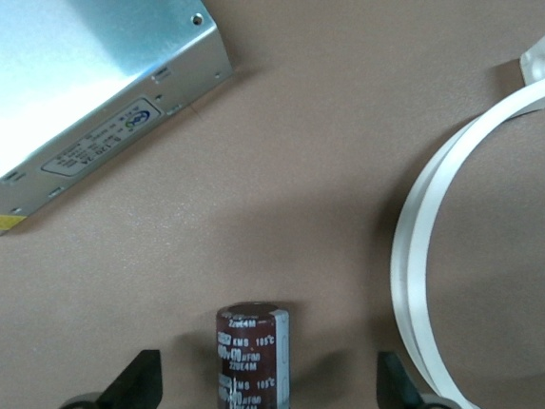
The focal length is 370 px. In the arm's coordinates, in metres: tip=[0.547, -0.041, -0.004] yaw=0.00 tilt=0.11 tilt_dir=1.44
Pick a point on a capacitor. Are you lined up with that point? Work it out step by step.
Capacitor: at (253, 366)
Spot straight below the gripper: (269, 371)
Offset right in the picture ≈ -0.005 m
Offset up in the picture ≈ 0.011 m
Picture right, in the arm's axes = (cos(yaw), sin(yaw)) = (cos(0.00), sin(0.00)) = (1.000, 0.000)
Picture up, in the arm's axes = (-sin(yaw), cos(yaw)) = (0.000, 1.000)
Move = offset right × picture right + offset up × picture up = -0.005 × (1.000, 0.000) + 0.011 × (0.000, 1.000) = (-0.005, 0.011) m
Target = tip + move = (0.547, -0.041) + (-0.005, 0.011) = (0.542, -0.030) m
Distance to move = √((-0.005)² + 0.011²) = 0.012 m
Lined up (within 0.02 m)? 0.012 < 0.02, so yes
